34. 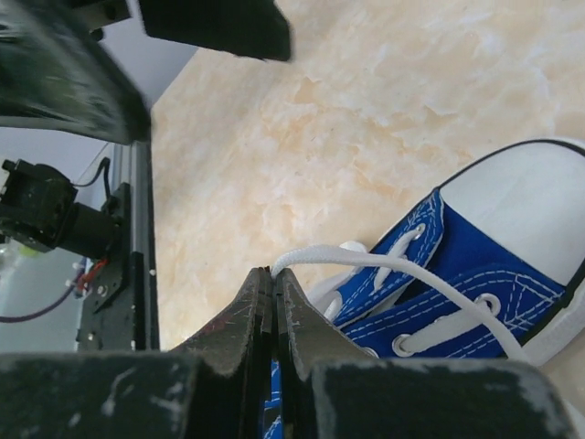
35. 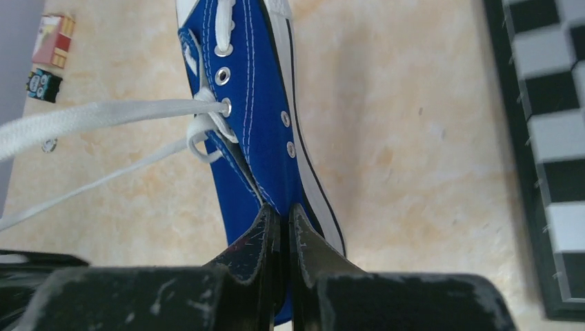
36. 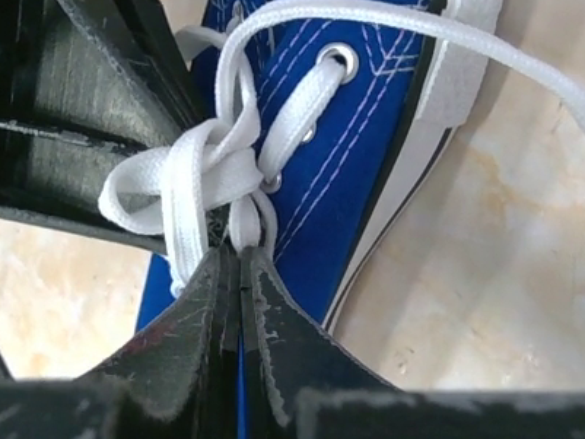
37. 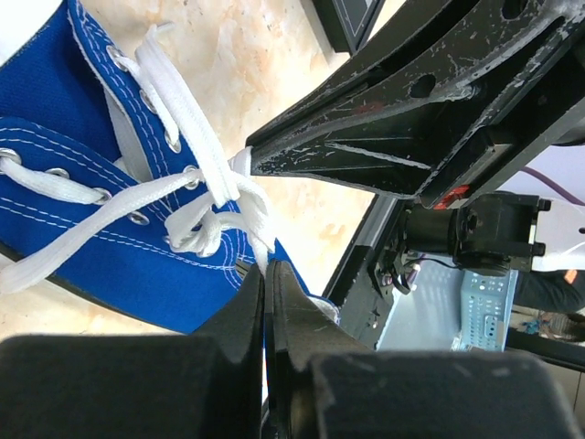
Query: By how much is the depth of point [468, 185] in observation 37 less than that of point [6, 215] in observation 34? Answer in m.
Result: 0.234 metres.
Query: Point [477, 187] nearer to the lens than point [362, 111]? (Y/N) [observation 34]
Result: Y.
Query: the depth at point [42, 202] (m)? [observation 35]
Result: Approx. 0.512 metres.
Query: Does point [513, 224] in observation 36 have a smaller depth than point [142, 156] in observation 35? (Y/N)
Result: Y.
